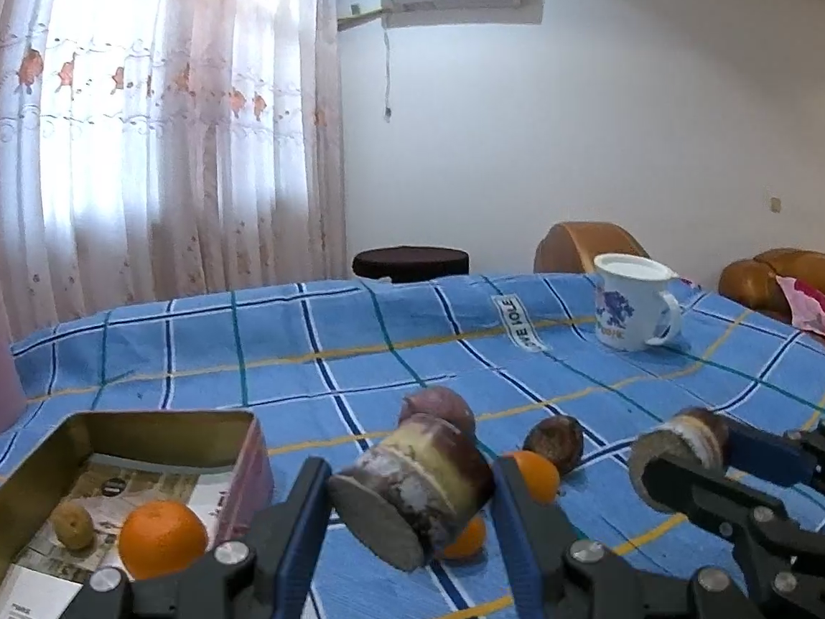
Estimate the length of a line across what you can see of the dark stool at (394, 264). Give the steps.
Physical span ~ 59.0 cm
Edges: (352, 264), (469, 264)
Span in pixels = 469 - 352 = 117 px
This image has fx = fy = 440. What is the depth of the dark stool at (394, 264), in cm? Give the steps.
Distance = focal length * physical span / span in pixels = 440 * 59.0 / 117 = 221.9 cm
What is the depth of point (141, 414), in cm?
24.5
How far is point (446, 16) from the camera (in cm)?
206.5
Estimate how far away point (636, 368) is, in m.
0.417
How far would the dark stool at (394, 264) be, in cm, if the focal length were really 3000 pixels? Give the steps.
Distance = focal length * physical span / span in pixels = 3000 * 59.0 / 117 = 1512.8 cm
